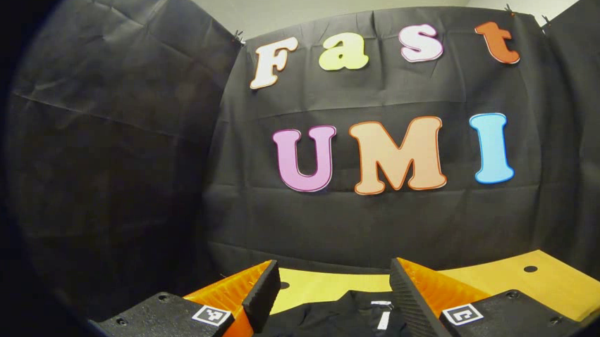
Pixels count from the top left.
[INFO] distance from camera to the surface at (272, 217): 93 centimeters
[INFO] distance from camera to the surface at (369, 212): 75 centimeters
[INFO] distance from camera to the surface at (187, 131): 89 centimeters
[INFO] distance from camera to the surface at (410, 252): 67 centimeters
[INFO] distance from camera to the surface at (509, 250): 49 centimeters
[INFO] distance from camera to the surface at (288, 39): 99 centimeters
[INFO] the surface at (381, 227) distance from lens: 73 centimeters
